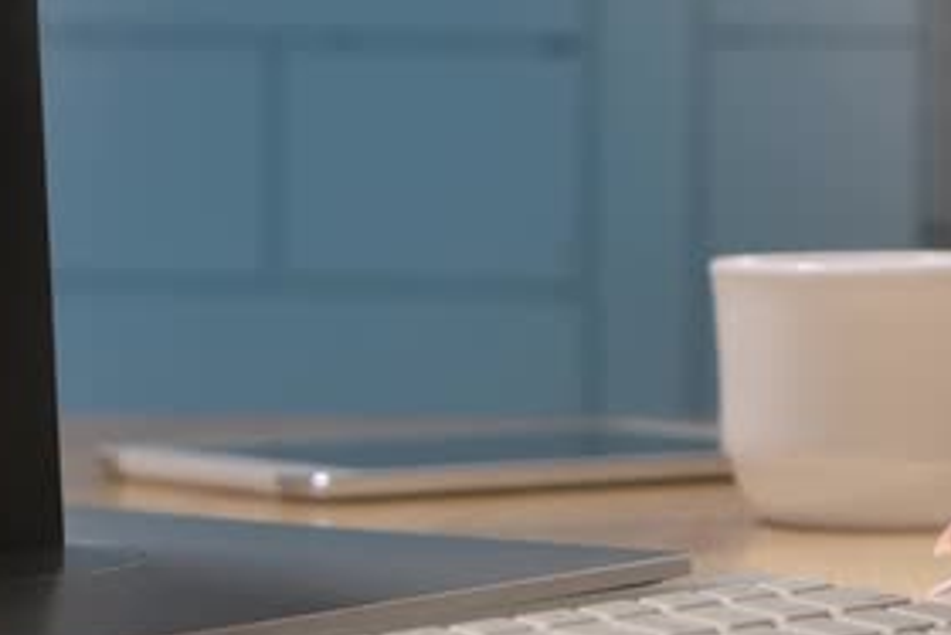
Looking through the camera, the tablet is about 1.5 m away.
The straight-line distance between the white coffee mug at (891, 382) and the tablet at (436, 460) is 0.2 m.
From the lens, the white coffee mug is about 1.3 m away.
